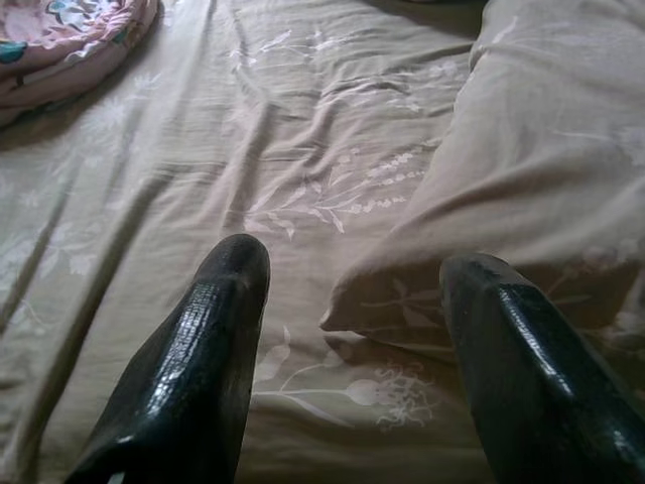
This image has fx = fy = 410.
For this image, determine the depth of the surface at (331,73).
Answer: It's about 628 millimeters away.
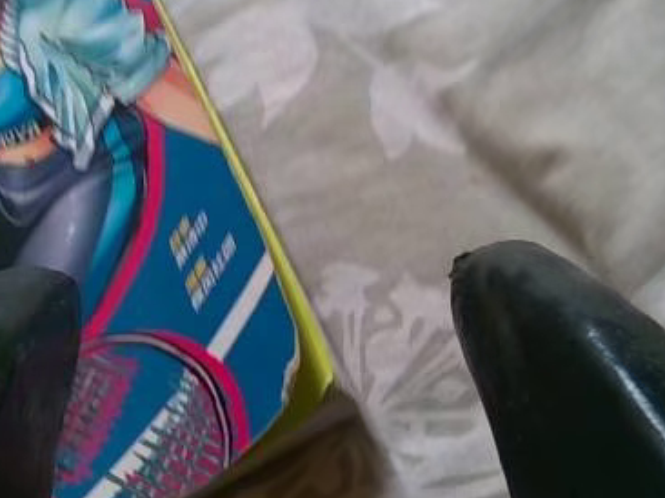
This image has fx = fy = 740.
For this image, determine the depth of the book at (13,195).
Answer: It's about 162 millimeters away.
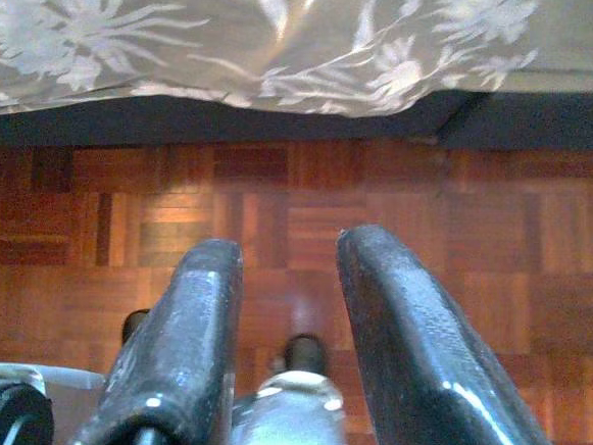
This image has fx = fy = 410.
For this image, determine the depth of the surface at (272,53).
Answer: It's about 421 millimeters away.
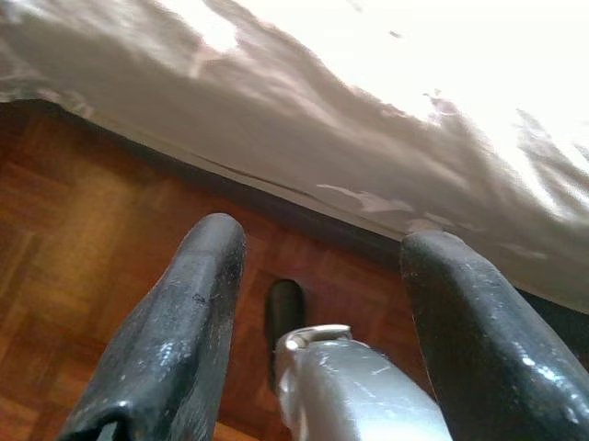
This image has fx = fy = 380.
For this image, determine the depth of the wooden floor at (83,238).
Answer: It's about 667 millimeters away.
